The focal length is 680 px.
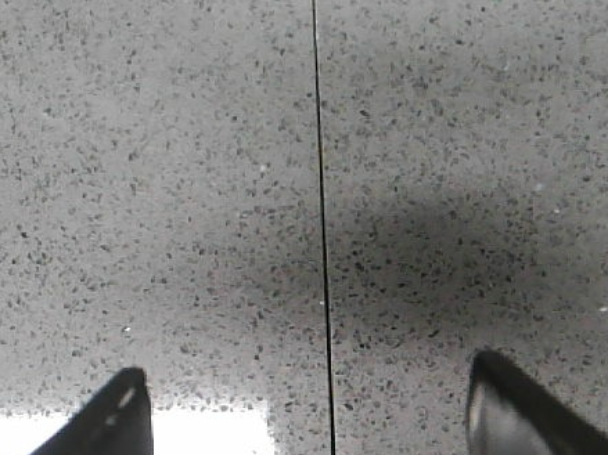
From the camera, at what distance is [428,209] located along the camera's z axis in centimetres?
27.9

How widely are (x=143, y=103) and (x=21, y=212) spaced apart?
0.065 meters

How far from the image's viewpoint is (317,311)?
274 mm

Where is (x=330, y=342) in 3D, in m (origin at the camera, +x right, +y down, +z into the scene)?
(0.011, 0.046, 0.274)

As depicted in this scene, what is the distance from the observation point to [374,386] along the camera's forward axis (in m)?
0.271

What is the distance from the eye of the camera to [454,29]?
286 millimetres

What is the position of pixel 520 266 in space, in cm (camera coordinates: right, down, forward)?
(8.8, 1.6, 27.7)

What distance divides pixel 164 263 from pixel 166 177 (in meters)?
0.035

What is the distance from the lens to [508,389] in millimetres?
98

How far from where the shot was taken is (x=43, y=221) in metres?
0.274

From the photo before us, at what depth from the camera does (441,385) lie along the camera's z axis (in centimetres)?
27.2

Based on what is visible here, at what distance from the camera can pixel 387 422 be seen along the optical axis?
27.0 cm

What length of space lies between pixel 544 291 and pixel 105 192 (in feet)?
0.596

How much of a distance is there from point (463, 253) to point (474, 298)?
18 mm

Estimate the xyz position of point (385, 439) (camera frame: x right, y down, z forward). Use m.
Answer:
(0.032, 0.083, 0.270)

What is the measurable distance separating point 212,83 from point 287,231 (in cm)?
6.9

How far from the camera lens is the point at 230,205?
277 millimetres

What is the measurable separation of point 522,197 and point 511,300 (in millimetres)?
43
